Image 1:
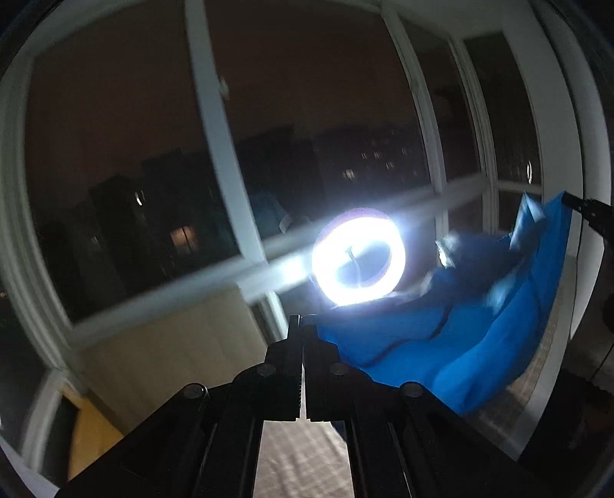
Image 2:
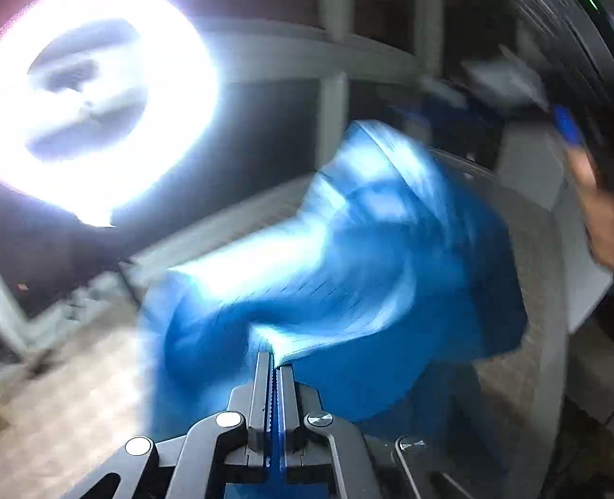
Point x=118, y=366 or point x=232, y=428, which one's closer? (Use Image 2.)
That's point x=232, y=428.
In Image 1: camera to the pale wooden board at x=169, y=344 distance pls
It's 51.3 cm away.
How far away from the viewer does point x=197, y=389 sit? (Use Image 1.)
Close to 6.3 cm.
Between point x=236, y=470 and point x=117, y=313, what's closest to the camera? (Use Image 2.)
Should be point x=236, y=470.
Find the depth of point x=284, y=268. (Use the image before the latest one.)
Depth: 67.3 cm.
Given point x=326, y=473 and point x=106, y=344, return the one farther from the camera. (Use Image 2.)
That's point x=106, y=344.
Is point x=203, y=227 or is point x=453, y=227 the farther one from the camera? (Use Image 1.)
That's point x=453, y=227.
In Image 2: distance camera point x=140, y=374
Close to 35.4 cm.
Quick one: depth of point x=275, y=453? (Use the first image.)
Its depth is about 48.7 cm.
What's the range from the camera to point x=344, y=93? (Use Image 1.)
Its depth is about 65.8 cm.
